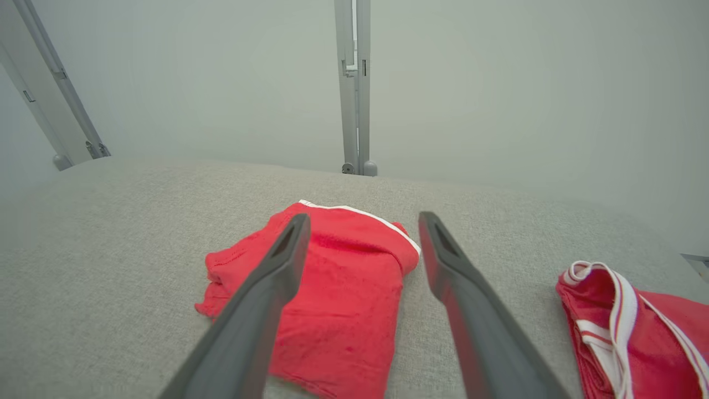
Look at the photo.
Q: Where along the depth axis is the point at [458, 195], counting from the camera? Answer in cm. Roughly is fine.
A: 41 centimetres
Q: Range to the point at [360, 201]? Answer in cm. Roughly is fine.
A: 39 centimetres
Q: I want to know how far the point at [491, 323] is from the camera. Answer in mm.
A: 65 millimetres
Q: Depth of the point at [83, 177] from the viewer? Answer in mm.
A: 504 millimetres
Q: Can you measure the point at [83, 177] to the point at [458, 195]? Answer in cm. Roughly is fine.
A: 68 centimetres
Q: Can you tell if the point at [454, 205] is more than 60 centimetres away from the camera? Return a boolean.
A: false
